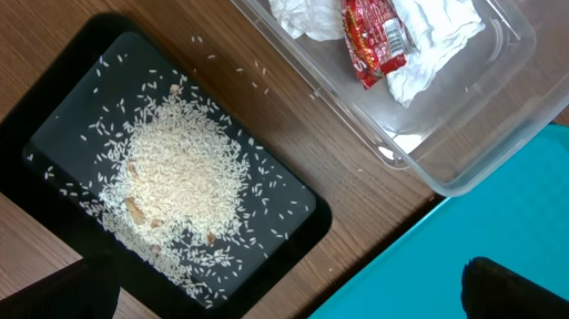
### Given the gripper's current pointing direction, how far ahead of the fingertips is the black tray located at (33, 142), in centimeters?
Roughly 23.5 cm.

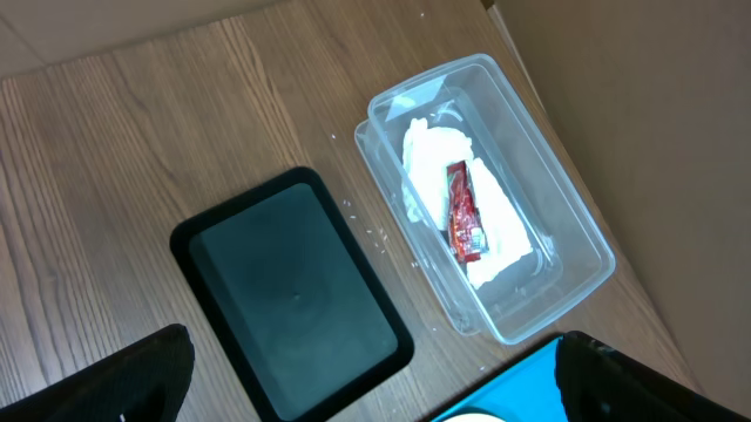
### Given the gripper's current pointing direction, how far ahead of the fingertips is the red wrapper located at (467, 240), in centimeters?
Roughly 36.0 cm.

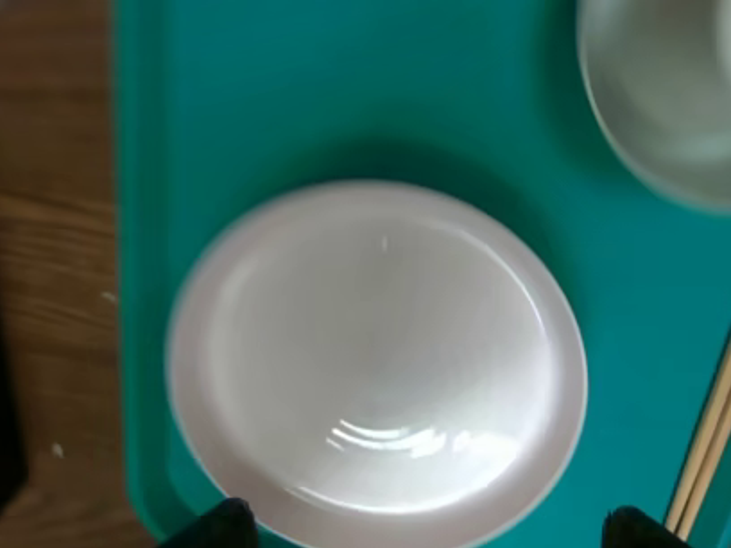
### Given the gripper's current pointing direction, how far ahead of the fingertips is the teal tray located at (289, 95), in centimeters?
Roughly 18.5 cm.

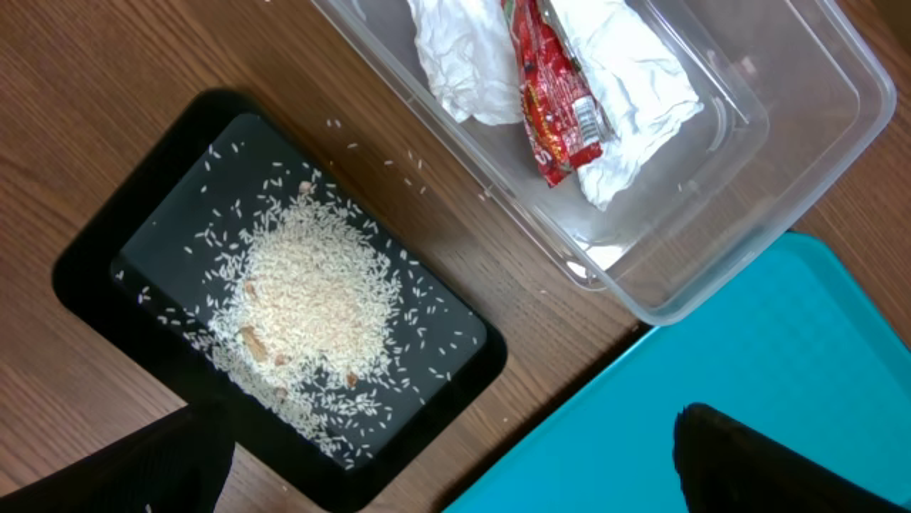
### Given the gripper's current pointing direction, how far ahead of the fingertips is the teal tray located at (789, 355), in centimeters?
Roughly 23.8 cm.

